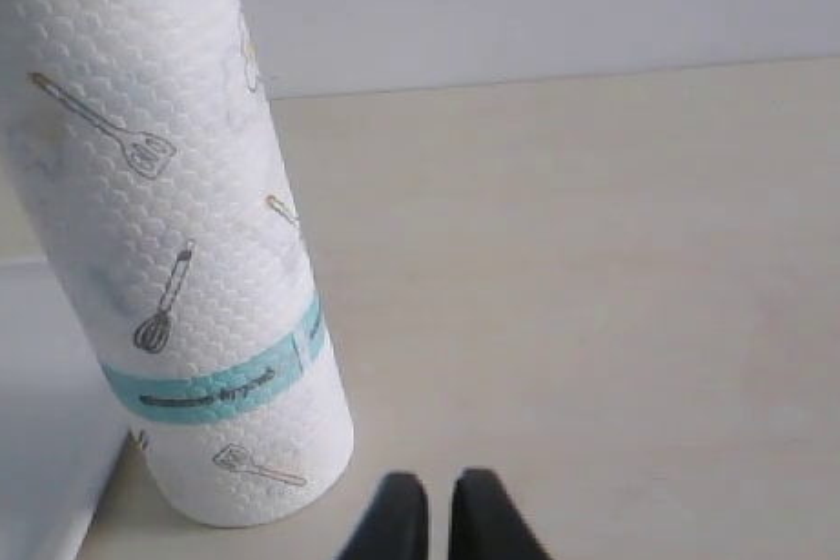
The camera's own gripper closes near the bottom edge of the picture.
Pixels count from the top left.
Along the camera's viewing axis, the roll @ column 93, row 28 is 22.8 centimeters out.
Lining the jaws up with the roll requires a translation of 8.7 centimeters left and 5.5 centimeters up.
